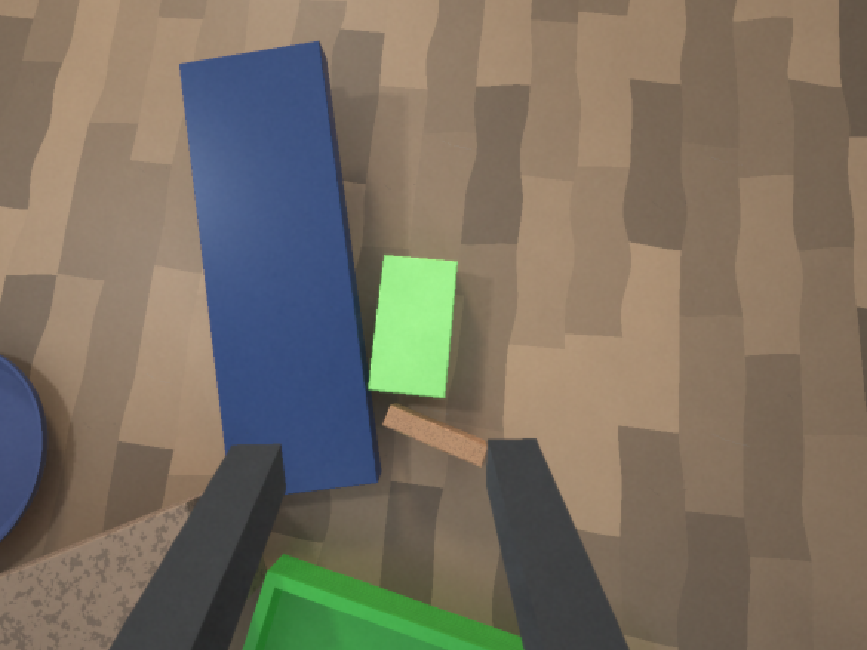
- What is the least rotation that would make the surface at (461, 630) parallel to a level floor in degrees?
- 90°
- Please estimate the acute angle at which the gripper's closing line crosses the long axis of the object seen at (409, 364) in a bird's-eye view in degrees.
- 83°
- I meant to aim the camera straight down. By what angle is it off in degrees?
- 7°
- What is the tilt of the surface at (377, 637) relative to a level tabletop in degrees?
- 0°
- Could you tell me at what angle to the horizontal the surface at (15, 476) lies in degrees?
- 0°
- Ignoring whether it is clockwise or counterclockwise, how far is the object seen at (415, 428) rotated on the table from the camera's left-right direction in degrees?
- 22°
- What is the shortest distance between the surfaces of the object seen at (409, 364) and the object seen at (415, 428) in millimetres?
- 7 mm
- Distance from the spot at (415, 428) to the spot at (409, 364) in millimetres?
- 35 mm
